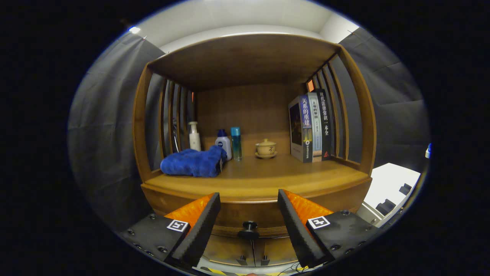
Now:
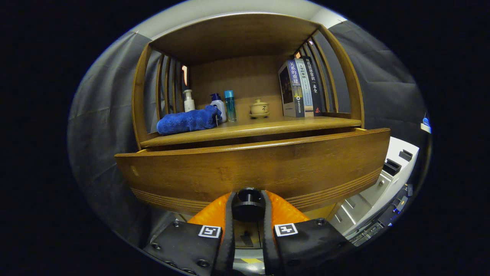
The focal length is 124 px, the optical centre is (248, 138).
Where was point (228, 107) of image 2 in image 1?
[234, 145]
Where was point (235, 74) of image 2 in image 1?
[243, 106]
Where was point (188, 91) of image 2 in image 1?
[193, 123]
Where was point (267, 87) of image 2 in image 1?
[276, 121]
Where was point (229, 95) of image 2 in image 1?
[236, 132]
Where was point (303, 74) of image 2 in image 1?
[316, 114]
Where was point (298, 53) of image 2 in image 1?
[310, 82]
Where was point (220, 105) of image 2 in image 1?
[225, 143]
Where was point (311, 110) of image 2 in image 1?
[320, 155]
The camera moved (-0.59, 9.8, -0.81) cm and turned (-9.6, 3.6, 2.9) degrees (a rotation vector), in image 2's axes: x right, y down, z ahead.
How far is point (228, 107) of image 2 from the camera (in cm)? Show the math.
Same point in image 1: (234, 145)
Lens distortion: too large to triangulate
Estimated depth ≈ 50.0 cm
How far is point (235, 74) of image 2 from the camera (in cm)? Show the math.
Same point in image 1: (243, 106)
Lens distortion: too large to triangulate
Estimated depth ≈ 52.4 cm
